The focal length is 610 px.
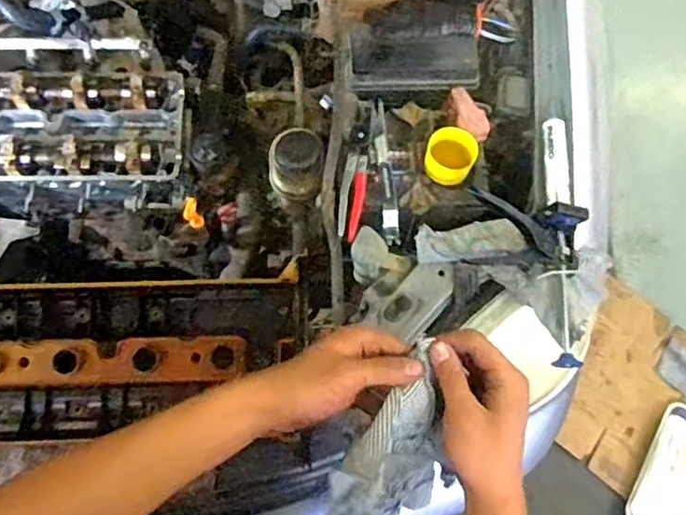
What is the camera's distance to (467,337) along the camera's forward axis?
51.9 centimetres

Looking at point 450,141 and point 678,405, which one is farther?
point 678,405

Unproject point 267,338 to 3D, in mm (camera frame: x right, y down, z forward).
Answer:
(-98, 104, 788)

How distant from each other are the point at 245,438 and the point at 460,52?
2.316 feet

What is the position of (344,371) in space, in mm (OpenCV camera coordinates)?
(1, 89, 479)

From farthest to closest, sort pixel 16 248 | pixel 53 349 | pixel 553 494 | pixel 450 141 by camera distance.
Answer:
1. pixel 553 494
2. pixel 16 248
3. pixel 450 141
4. pixel 53 349

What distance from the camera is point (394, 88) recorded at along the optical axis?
94.2 centimetres

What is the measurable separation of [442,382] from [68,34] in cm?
86.4

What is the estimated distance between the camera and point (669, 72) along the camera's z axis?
2155mm

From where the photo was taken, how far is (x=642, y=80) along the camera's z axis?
86.60 inches

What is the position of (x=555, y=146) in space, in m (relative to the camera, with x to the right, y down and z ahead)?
(0.305, -0.161, 0.879)

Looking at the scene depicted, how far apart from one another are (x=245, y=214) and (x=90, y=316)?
35.5cm

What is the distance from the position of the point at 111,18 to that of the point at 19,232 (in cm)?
42.1

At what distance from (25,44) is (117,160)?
0.917ft

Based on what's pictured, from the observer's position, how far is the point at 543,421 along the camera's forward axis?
97.9cm

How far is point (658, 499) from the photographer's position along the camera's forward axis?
1.581 metres

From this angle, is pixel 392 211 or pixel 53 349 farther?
pixel 392 211

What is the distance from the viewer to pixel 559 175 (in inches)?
34.04

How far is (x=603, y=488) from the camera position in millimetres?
1568

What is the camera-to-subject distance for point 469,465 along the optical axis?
497 millimetres

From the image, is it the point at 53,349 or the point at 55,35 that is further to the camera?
the point at 55,35

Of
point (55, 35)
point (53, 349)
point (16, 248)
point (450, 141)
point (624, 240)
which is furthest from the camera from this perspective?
point (624, 240)

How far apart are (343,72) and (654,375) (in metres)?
1.316
